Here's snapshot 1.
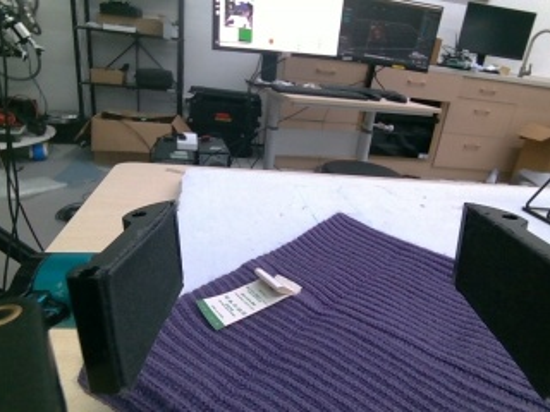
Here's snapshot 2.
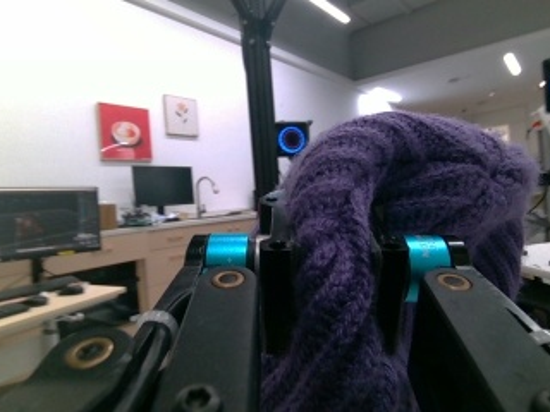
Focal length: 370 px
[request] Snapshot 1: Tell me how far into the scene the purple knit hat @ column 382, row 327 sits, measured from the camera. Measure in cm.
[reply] 19
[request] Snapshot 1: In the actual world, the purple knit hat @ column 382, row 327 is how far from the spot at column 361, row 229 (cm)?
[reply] 12
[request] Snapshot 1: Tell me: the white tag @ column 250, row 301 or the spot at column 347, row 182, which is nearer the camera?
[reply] white tag @ column 250, row 301
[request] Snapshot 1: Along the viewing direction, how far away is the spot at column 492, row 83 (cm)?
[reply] 281
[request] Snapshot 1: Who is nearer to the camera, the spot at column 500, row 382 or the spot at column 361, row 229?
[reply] spot at column 500, row 382
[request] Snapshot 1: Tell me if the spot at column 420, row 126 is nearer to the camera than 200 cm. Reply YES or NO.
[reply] NO
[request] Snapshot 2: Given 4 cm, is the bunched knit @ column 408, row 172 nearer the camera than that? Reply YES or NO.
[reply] NO
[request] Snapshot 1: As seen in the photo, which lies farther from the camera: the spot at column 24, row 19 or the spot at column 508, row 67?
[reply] spot at column 508, row 67
